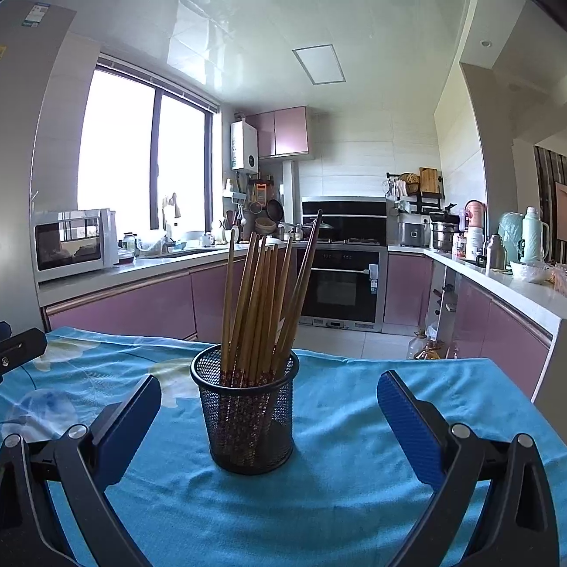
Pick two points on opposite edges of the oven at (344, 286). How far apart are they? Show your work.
True size ≈ 78.0 cm
Edge pixels: (340, 328), (349, 243)
Size in the image = √((349 − 340)² + (328 − 243)²) = 85 px
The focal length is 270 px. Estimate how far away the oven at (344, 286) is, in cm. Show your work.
Depth = focal length × true size ÷ size in the image = 270 × 78.0 ÷ 85 = 247.8 cm
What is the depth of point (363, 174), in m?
2.479
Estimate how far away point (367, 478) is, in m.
0.185
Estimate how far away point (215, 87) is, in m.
1.841
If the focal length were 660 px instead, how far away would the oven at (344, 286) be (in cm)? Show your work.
Depth = focal length × true size ÷ size in the image = 660 × 78.0 ÷ 85 = 605.6 cm
